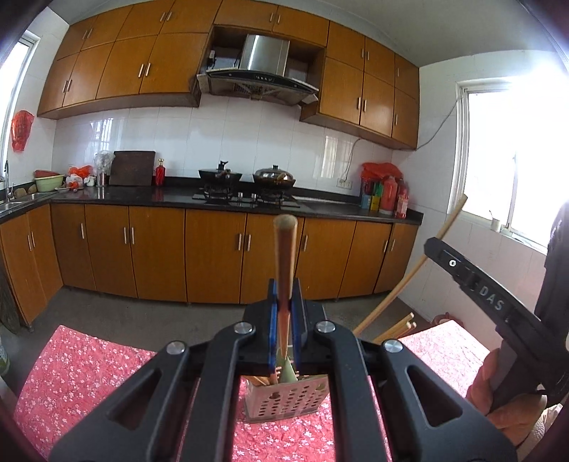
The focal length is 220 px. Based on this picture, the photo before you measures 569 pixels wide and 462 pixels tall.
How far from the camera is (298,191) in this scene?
1.950 meters

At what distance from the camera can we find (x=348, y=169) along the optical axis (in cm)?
203.2

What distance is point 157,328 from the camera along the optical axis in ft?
3.715

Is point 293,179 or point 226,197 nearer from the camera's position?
point 226,197

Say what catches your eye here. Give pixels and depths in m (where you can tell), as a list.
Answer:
- red floral cloth [89,373]
- holder [288,398]: 0.247 m
- chopstick [285,249]

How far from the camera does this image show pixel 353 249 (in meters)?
1.618

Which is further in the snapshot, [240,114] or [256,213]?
[240,114]

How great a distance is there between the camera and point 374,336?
4.506ft

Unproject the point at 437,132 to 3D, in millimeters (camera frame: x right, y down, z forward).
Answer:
(1426, -927, 1497)

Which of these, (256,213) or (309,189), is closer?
(256,213)

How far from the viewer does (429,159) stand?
5.356 feet

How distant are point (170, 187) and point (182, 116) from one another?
60.5 cm

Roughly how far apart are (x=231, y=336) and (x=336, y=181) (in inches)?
82.63

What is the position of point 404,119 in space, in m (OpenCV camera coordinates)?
(1.142, -1.060, 1.639)

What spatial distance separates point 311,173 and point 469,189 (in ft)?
4.886

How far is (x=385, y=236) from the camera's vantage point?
5.478 ft

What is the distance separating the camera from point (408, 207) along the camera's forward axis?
191.8 centimetres

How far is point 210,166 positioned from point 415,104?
206.8cm
